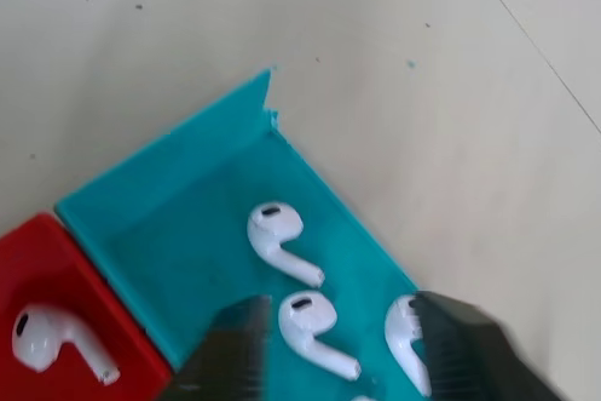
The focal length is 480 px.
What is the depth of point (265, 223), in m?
0.164
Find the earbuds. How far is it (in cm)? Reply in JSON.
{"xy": [302, 327], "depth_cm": 15.6}
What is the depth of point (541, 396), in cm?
6.5
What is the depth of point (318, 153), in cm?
18.2
